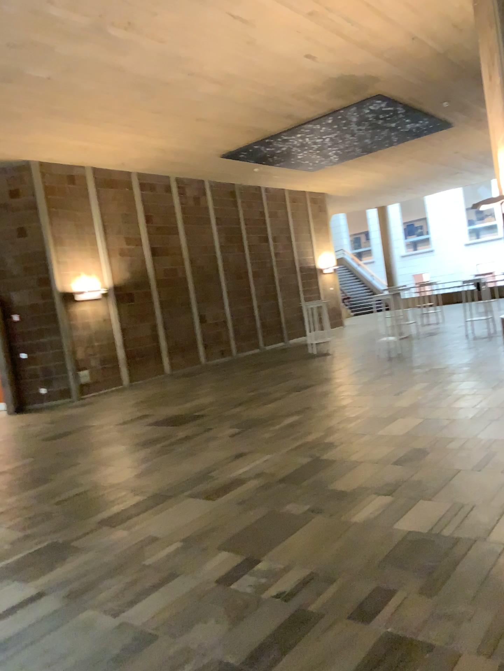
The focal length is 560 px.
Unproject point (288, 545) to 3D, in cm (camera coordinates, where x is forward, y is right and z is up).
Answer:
(325, 21, -124)

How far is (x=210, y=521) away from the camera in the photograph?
12.4 feet

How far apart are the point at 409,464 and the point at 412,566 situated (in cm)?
156

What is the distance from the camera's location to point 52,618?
9.27 feet

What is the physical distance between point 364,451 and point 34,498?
289 centimetres

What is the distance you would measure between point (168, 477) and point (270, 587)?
220 cm

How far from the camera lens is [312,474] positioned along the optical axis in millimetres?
4410

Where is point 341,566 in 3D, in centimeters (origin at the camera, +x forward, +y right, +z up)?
(291, 46, -122)

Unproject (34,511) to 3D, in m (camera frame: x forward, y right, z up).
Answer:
(4.54, -1.78, -1.45)

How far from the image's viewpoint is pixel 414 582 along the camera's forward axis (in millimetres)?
2654

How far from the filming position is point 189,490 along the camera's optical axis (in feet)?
14.7

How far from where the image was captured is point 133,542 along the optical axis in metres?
3.63

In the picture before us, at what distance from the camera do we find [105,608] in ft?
9.33

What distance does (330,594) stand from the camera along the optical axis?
2.64 m

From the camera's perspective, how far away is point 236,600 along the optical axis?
2.74m
